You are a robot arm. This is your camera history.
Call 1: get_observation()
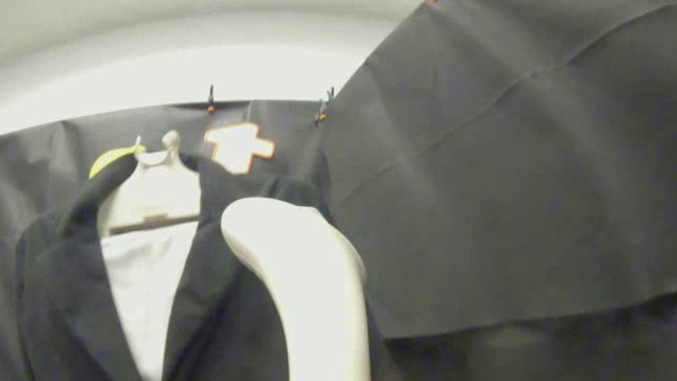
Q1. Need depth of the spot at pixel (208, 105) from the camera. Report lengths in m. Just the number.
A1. 1.020

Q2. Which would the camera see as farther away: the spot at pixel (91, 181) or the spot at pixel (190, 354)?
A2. spot at pixel (91, 181)

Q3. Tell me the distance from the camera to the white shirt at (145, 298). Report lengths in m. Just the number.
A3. 0.289

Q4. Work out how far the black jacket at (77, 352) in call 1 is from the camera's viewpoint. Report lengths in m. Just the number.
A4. 0.218

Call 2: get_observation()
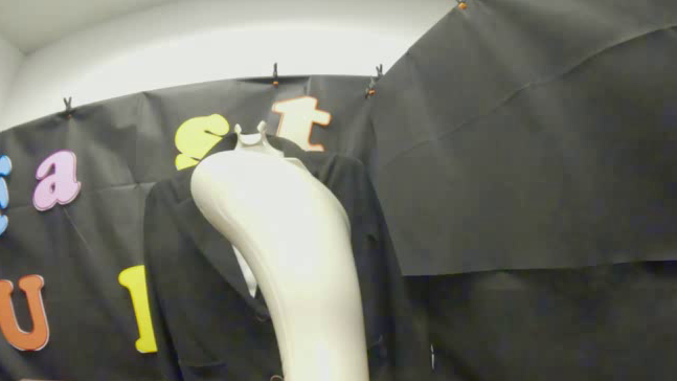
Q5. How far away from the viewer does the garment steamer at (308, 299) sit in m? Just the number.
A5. 0.119

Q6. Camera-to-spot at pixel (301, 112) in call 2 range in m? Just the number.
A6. 1.174

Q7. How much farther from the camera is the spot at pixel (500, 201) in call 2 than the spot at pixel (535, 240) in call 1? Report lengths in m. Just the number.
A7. 0.222

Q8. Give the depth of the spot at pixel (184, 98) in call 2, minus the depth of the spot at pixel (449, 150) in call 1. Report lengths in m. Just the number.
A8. 0.492

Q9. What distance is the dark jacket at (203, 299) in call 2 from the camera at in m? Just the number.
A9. 0.479

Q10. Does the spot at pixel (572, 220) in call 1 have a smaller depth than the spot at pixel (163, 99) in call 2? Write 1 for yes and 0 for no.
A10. 1

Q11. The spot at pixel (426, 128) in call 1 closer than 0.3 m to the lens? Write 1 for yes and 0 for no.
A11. 0

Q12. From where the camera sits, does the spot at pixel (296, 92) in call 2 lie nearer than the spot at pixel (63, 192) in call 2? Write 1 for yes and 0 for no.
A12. 0

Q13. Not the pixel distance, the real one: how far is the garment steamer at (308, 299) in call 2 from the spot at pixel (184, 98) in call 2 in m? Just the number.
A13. 1.181

